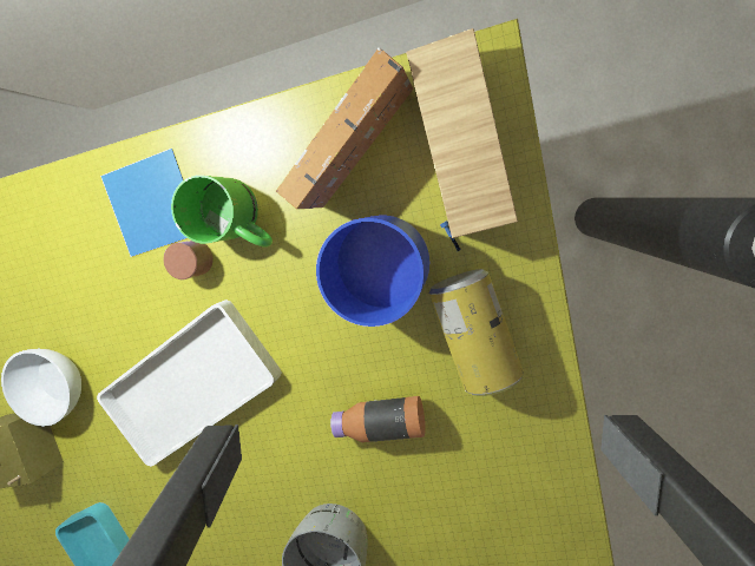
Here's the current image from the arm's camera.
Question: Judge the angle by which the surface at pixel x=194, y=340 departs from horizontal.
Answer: approximately 0 deg

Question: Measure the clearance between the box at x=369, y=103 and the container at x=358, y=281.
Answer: approximately 4.0 cm

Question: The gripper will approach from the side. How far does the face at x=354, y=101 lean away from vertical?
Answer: approximately 90 deg

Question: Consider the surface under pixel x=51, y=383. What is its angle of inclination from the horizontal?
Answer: approximately 0 deg

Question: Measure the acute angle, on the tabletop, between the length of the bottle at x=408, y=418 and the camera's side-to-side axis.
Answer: approximately 11 deg

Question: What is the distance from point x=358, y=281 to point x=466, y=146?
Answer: approximately 19.6 cm

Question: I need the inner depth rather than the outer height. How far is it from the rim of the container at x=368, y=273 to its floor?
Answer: approximately 7.2 cm

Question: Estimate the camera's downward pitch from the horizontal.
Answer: approximately 75 deg

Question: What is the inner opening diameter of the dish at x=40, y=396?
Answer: approximately 9.9 cm

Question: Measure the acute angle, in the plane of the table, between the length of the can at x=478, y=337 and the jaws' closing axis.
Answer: approximately 70 deg

